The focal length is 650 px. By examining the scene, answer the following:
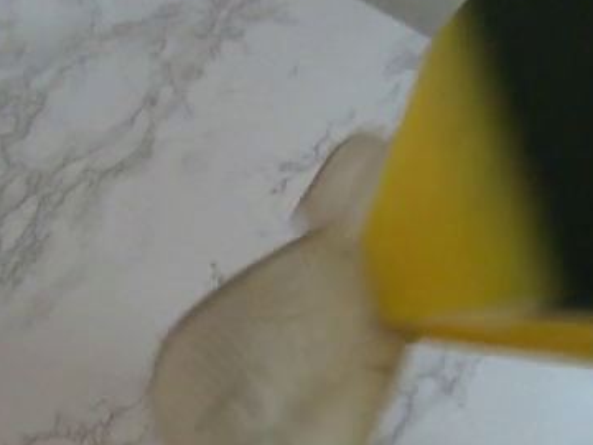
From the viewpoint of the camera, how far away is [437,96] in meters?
0.070

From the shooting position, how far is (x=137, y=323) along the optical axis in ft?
1.100

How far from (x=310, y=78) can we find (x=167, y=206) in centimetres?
15.1

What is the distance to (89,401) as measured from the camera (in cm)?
30.7

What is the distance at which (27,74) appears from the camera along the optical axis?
421 millimetres

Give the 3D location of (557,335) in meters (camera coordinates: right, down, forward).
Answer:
(0.025, 0.011, 0.064)

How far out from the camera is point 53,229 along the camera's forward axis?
35.9cm

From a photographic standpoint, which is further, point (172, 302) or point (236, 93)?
point (236, 93)

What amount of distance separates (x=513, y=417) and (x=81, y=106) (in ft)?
1.045

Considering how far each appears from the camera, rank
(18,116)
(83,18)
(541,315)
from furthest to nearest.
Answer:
(83,18)
(18,116)
(541,315)

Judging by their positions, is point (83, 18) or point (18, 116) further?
point (83, 18)

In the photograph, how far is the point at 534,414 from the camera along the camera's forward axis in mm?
349

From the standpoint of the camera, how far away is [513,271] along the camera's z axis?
0.188 feet

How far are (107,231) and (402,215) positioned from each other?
31.6cm

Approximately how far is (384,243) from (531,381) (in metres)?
0.321

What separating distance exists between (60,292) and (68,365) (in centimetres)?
4.3

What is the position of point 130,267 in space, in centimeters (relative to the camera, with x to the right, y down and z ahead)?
(-9.3, 2.5, 35.4)

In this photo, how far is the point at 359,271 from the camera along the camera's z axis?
0.252 feet

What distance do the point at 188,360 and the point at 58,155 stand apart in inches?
13.85

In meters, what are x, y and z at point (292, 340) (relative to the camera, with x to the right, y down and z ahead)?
(-0.001, 0.013, 0.070)

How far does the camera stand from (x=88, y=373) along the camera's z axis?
314 mm

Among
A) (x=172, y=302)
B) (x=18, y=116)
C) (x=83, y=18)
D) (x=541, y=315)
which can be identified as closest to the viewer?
(x=541, y=315)

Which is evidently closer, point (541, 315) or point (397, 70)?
point (541, 315)
